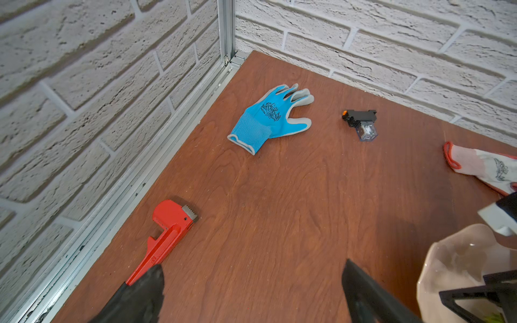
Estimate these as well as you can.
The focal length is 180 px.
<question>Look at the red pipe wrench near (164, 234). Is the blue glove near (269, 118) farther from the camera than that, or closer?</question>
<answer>farther</answer>
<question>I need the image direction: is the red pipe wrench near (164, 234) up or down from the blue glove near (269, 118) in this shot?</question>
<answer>down</answer>
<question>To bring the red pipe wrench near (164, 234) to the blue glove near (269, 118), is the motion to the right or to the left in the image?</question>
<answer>right</answer>
